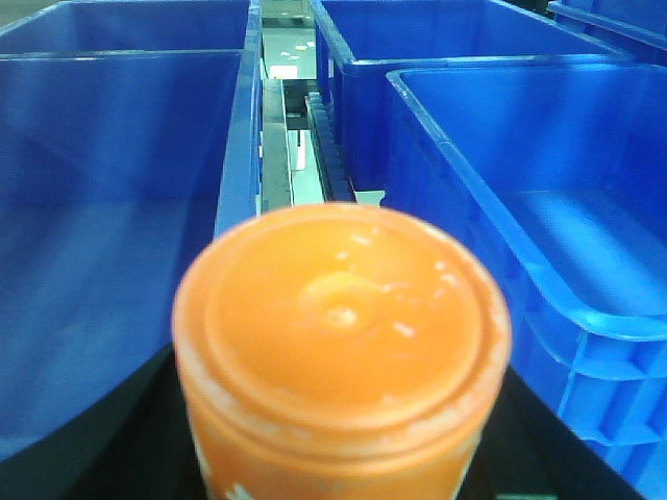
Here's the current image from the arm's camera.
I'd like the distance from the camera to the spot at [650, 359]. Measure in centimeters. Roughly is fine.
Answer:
21
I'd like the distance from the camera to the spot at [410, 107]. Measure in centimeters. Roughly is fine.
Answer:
45
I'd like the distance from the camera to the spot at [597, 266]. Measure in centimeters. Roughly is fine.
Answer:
53
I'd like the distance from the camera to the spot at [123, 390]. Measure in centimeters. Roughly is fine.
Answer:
9
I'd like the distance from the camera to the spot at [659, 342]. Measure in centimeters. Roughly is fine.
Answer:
21
